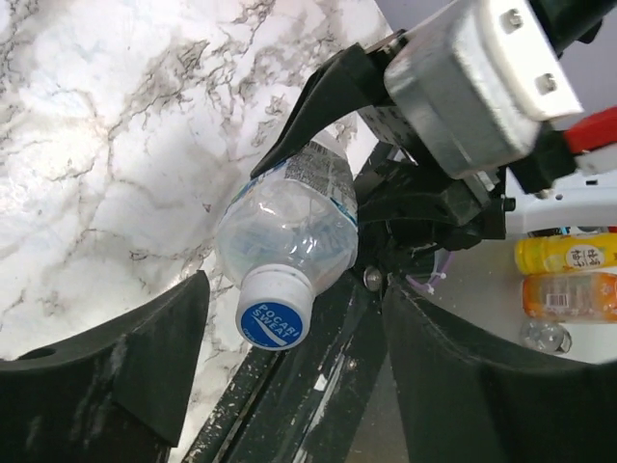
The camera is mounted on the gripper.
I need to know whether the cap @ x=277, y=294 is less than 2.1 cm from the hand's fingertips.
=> Yes.
